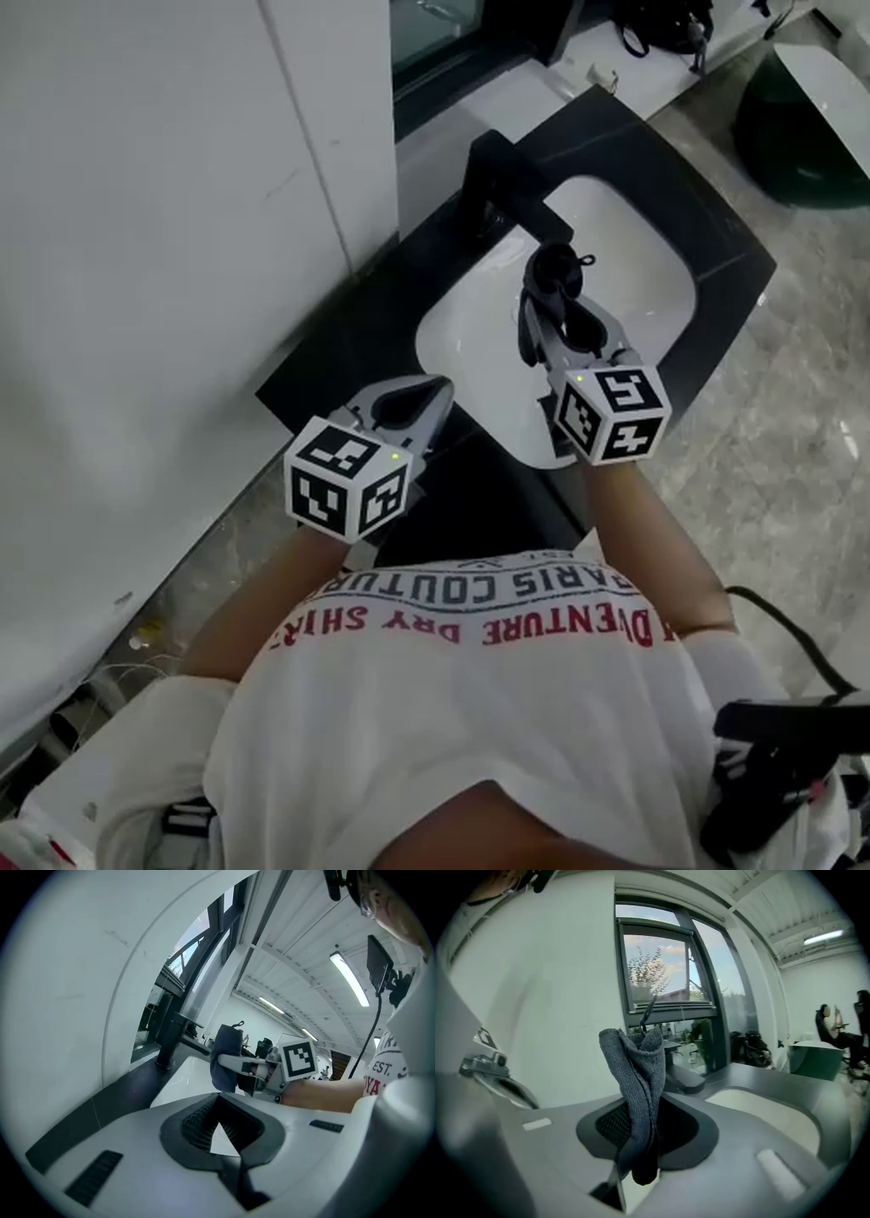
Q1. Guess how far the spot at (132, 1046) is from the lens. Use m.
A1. Estimated at 0.232 metres.

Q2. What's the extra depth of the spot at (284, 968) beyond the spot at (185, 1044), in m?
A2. I'd say 1.652 metres.

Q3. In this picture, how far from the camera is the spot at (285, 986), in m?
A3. The spot at (285, 986) sits about 2.578 metres away.

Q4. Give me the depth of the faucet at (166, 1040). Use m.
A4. Roughly 0.303 metres from the viewpoint.

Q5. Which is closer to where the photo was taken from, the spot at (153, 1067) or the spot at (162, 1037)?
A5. The spot at (153, 1067), by the look of it.

